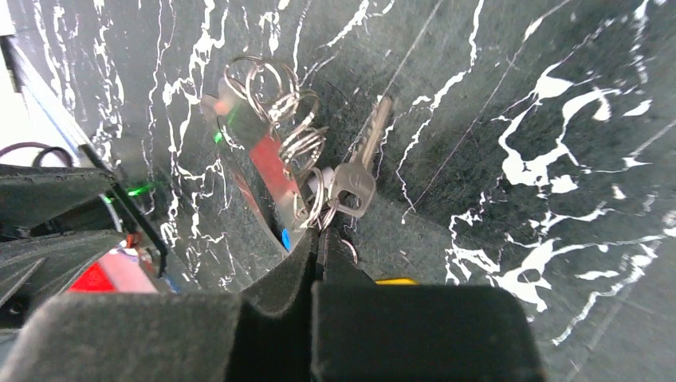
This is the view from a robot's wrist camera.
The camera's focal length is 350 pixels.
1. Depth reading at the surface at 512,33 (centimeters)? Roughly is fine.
11
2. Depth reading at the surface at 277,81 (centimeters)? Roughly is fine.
19
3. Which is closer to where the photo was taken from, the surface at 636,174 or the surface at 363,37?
surface at 636,174
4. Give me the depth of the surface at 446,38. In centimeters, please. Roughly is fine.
13
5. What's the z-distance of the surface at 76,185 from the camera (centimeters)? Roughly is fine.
20
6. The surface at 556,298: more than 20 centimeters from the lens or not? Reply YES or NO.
NO
